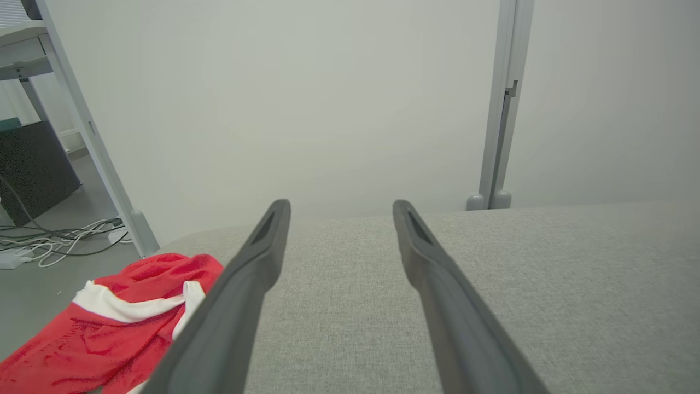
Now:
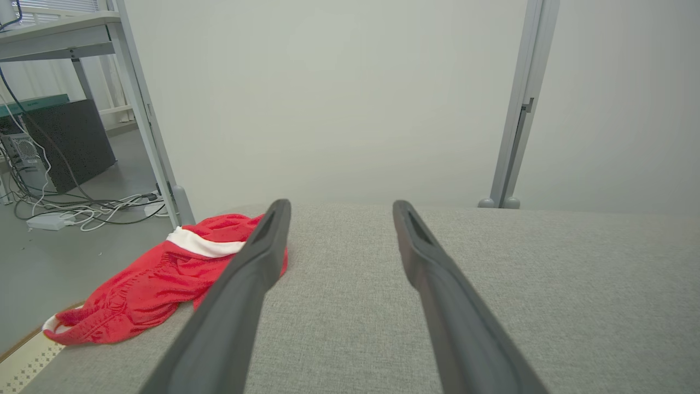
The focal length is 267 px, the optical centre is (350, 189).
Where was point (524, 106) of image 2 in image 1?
[507, 90]
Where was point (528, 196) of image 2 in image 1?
[518, 187]
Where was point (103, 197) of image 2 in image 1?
[64, 226]
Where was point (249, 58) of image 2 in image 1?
[195, 59]
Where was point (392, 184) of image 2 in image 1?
[371, 188]
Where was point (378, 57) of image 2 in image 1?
[341, 46]
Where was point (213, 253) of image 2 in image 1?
[127, 317]
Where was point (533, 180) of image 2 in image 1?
[523, 170]
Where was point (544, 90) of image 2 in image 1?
[529, 70]
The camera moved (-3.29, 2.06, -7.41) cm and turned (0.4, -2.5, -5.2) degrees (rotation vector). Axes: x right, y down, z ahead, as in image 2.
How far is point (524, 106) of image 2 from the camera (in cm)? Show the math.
Same point in image 1: (507, 90)
Lens distortion: small
Corrected for the turn = (507, 90) rotated by (-0.4, 2.5, 5.2) degrees = (531, 105)
Parallax in x = 531 - 524 = 7 px, too small to triangulate
Depth by eye ≈ 61.4 cm
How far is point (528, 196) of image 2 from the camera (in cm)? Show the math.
Same point in image 1: (518, 187)
Lens distortion: small
Corrected for the turn = (518, 187) rotated by (-0.4, 2.5, 5.2) degrees = (534, 205)
Parallax in y = 205 - 196 = 9 px, too small to triangulate
Depth by eye ≈ 70.1 cm
